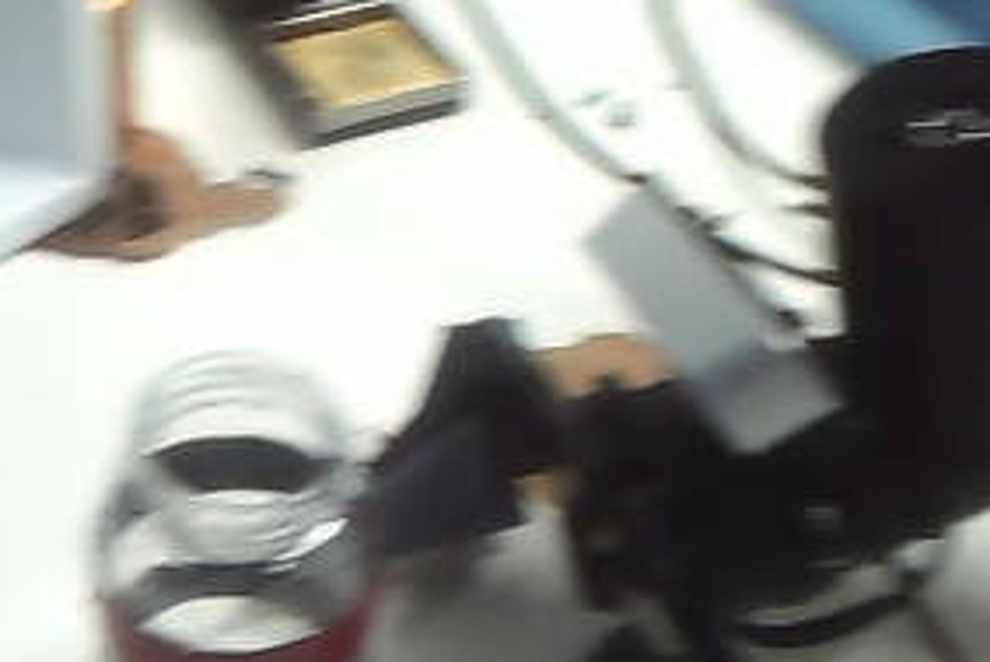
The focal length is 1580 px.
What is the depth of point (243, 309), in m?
0.533
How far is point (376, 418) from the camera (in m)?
0.503
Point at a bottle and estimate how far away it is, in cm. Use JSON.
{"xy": [232, 548], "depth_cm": 32.1}
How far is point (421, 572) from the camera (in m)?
0.460
